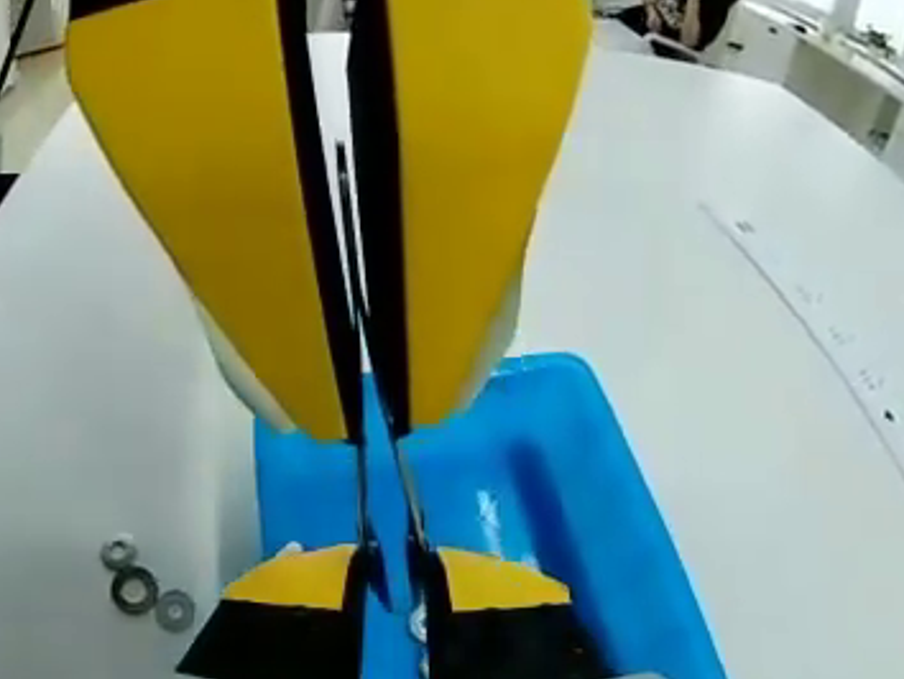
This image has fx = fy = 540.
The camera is 19.7 cm above the work surface.
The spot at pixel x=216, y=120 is 17.7 cm above the work surface.
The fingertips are 6.6 cm off the work surface.
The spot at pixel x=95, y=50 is 18.5 cm above the work surface.
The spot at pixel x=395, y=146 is 17.4 cm above the work surface.
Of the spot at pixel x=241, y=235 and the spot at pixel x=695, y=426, the spot at pixel x=695, y=426 is lower.
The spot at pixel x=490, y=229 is 16.7 cm above the work surface.
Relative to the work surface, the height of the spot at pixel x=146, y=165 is 17.4 cm.
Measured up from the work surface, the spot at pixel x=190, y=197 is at 17.2 cm.
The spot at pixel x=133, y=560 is 0.0 cm above the work surface.
